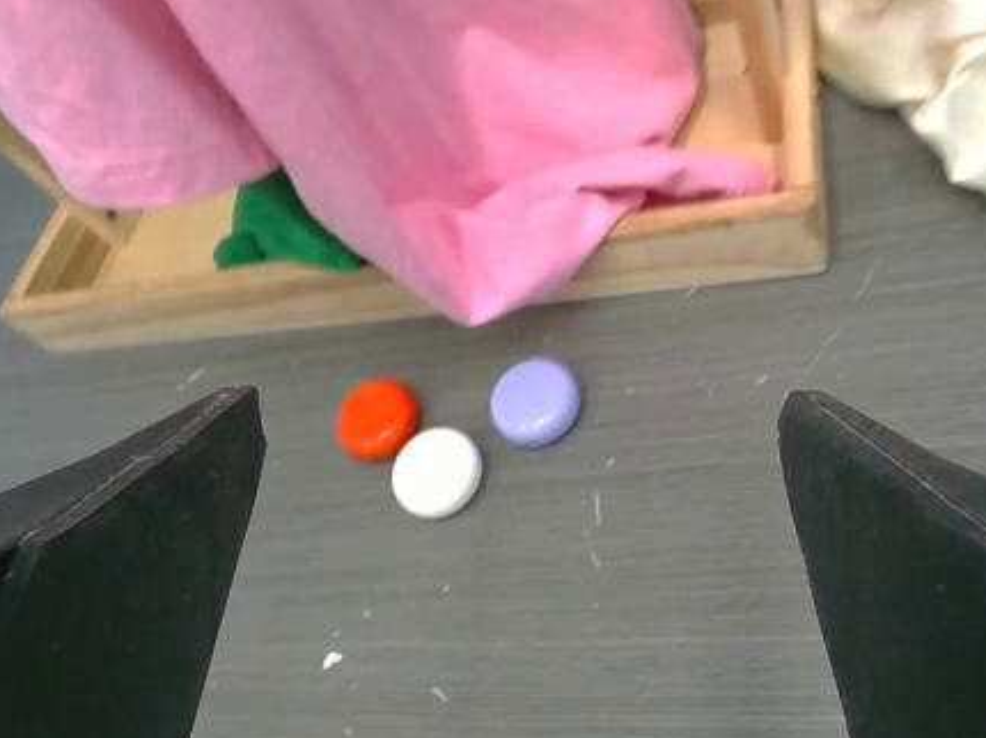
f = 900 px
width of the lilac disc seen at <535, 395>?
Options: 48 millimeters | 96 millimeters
48 millimeters

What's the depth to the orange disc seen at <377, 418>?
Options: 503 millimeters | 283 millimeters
503 millimeters

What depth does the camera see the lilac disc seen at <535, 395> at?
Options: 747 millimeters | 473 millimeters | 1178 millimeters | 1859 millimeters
473 millimeters

